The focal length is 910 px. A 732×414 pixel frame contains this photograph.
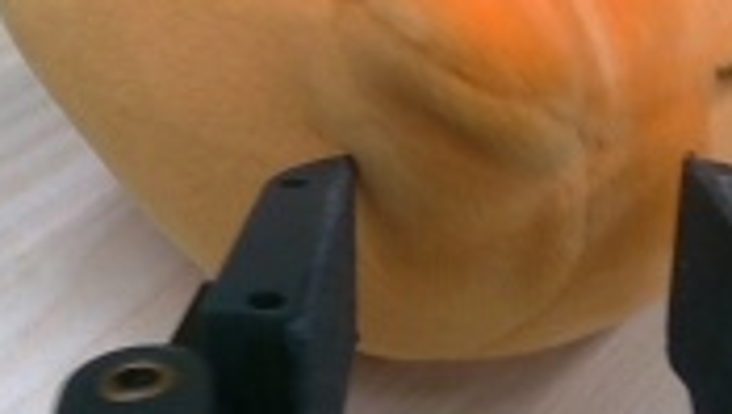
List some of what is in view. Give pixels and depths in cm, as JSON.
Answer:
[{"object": "cushion", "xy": [432, 18], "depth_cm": 11.2}]

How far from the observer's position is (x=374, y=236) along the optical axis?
0.119m

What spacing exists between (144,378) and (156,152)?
0.068 m

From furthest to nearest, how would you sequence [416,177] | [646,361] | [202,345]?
[646,361]
[416,177]
[202,345]

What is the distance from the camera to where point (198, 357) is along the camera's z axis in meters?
0.072

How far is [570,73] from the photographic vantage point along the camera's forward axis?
0.376ft

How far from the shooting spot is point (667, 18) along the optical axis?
0.391 feet

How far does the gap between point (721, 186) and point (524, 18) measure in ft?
0.112

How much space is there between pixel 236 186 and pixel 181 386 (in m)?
0.061

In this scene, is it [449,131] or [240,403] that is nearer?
[240,403]

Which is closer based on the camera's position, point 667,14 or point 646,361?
point 667,14

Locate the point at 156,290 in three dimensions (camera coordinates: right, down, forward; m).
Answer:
(-0.039, 0.016, 0.176)

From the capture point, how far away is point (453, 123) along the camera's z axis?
0.117 meters

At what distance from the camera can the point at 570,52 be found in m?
0.114

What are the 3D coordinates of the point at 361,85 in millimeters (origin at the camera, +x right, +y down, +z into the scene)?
(0, -15, 112)

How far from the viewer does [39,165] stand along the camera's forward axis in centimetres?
19.3

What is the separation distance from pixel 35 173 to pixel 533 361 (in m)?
0.107

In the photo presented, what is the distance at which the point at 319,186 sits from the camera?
96mm
